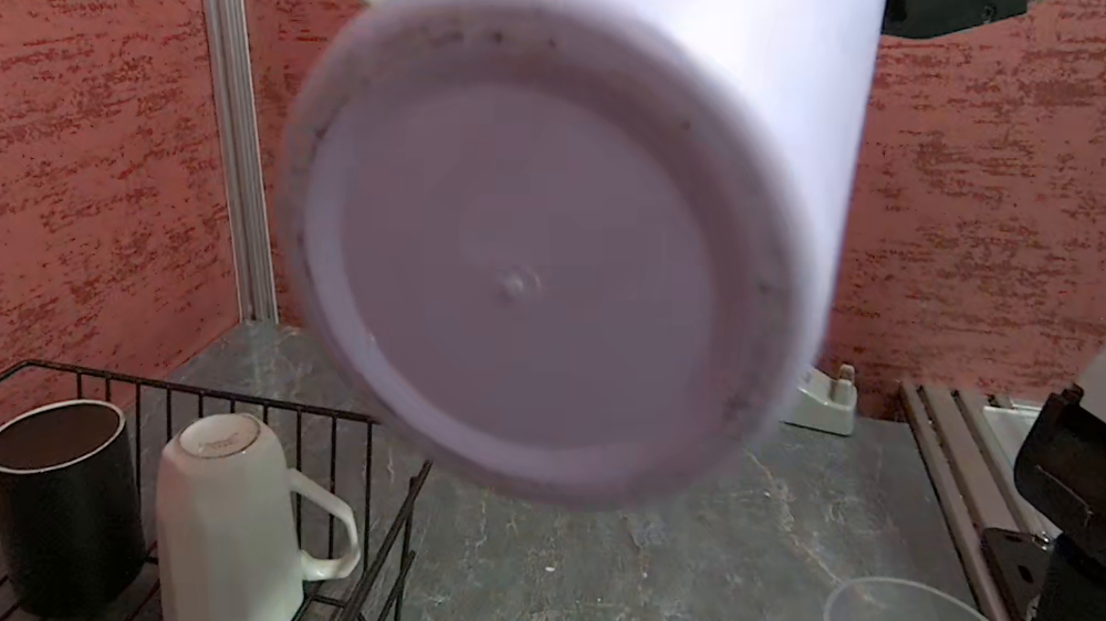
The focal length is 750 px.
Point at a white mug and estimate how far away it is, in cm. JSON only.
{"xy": [235, 567], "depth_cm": 41.6}
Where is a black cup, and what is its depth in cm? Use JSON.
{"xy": [58, 456], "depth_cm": 45.4}
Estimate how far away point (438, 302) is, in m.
0.093
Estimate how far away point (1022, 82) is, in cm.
63.1
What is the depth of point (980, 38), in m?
0.631
